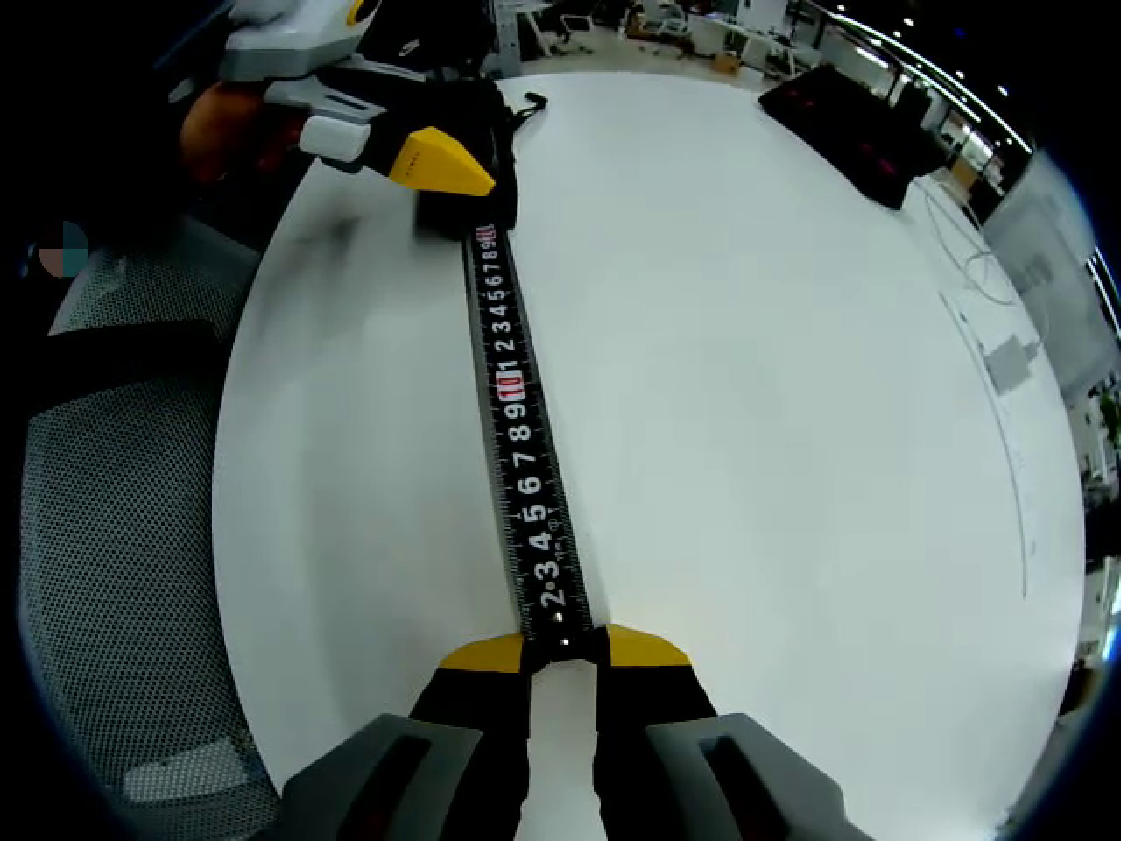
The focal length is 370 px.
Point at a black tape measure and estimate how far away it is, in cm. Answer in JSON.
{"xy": [538, 544], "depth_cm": 11.6}
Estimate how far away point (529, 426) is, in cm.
13.0
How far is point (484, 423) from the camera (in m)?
0.15
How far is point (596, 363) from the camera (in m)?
0.16
